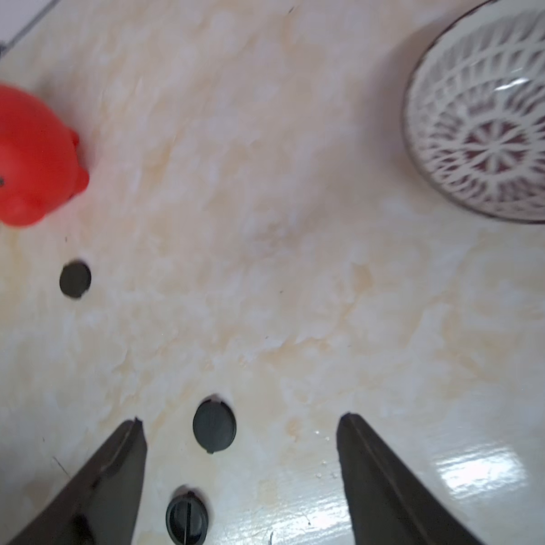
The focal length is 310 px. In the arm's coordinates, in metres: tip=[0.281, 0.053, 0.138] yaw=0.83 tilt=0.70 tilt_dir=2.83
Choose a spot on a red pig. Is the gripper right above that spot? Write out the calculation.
Red pig: pixel (5, 160)
Spot straight below the gripper: (306, 367)
Offset right in the picture: about -0.224 m
Offset up in the picture: about 0.149 m
Picture right, in the arm's axes = (cos(yaw), sin(yaw)) = (cos(0.83), sin(0.83)) = (0.675, 0.738)
Picture up, in the arm's axes = (-sin(yaw), cos(yaw)) = (-0.738, 0.675)
Move = offset right * picture right + offset up * picture up = -0.224 * (0.675, 0.738) + 0.149 * (-0.738, 0.675) = (-0.261, -0.065) m
New position = tip + move = (0.281, 0.053) + (-0.261, -0.065) = (0.020, -0.012) m
Length of the move = sqrt((-0.261)^2 + (-0.065)^2) = 0.269 m
Lined up (within 0.02 m)? 0.269 >= 0.02, so no
